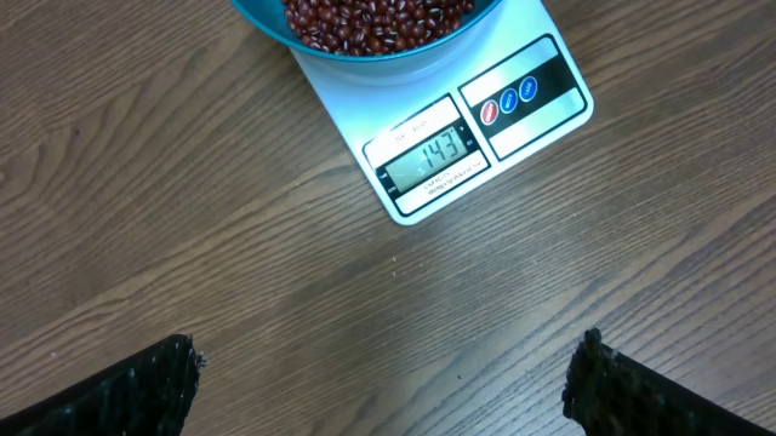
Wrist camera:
range to the display at pixel x=432, y=156: 25.9cm
the display at pixel x=432, y=156 real width: 2.1cm
camera range to the white scale: 25.6cm
